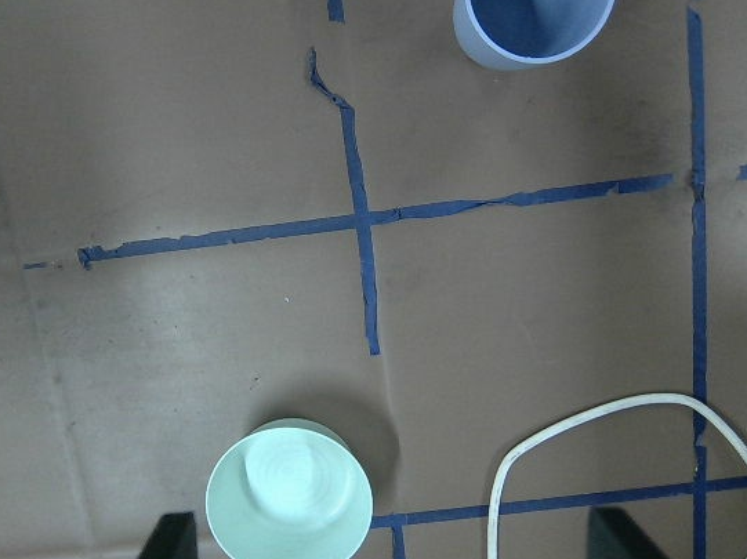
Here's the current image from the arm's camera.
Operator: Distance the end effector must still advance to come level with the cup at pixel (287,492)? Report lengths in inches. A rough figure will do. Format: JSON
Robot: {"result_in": 13}
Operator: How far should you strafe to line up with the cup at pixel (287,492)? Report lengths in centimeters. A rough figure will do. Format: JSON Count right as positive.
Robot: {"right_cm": -6}
